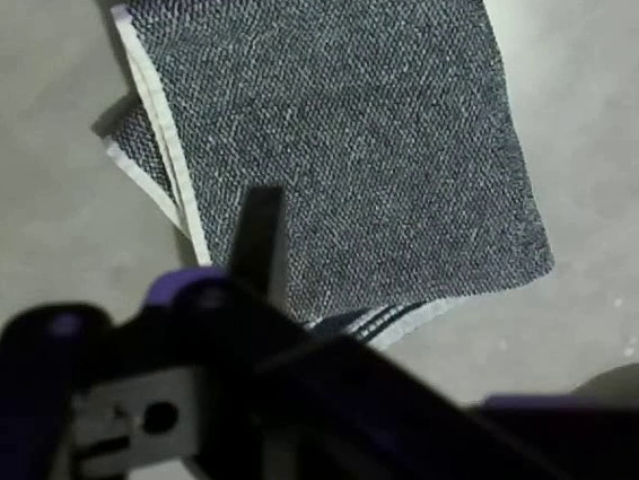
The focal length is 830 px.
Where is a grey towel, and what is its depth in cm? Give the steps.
Pixel: (317, 58)
Edges: (153, 197), (503, 84)
Size in the image = √((503 − 153)² + (197 − 84)²) = 368 px
Real size ≈ 21.3 cm
Distance = focal length × real size / size in the image = 830 × 21.3 / 368 = 48.0 cm
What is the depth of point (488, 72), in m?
0.478
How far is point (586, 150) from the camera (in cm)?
56.3
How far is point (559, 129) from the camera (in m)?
0.550
